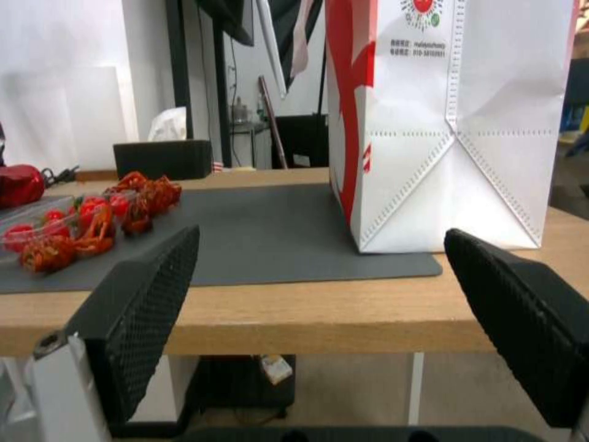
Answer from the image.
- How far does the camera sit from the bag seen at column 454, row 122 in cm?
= 30.3
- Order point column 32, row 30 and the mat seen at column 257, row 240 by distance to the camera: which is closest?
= mat seen at column 257, row 240
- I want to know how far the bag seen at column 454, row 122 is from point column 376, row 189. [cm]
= 9.5
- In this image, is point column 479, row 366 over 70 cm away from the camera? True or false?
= true
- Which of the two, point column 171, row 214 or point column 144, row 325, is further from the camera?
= point column 171, row 214
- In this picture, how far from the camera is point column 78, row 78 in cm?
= 81.7
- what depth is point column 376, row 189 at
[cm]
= 30.8
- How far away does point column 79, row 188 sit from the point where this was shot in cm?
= 75.3
